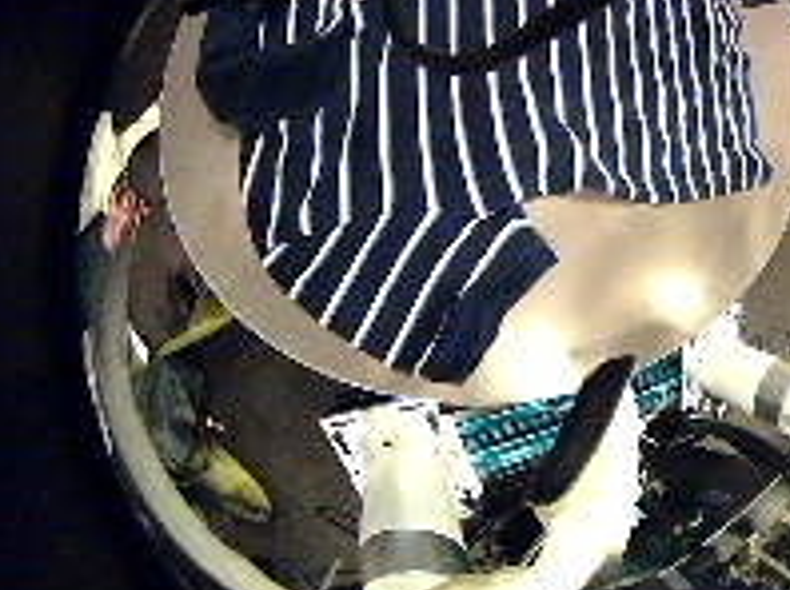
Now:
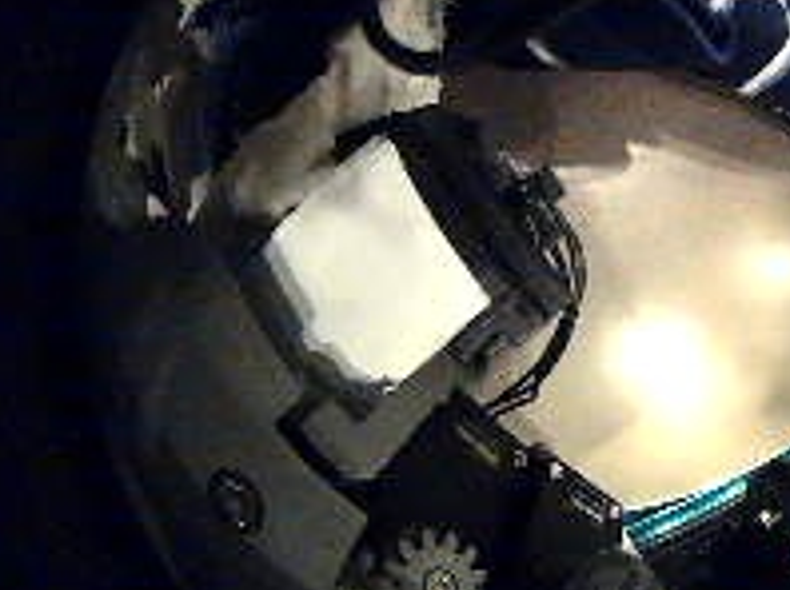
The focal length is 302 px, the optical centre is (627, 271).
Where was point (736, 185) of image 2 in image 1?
[549, 195]
